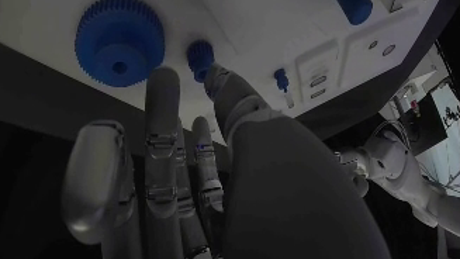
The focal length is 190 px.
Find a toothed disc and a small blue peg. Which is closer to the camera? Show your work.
Toothed disc: at (120, 41), depth ~ 9.3 cm
Small blue peg: at (199, 59), depth ~ 14.1 cm
Comparison: 9.3 < 14.1
Closer: toothed disc
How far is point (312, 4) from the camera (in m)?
0.124
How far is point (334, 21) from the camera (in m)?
0.166
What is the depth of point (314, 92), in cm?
27.8
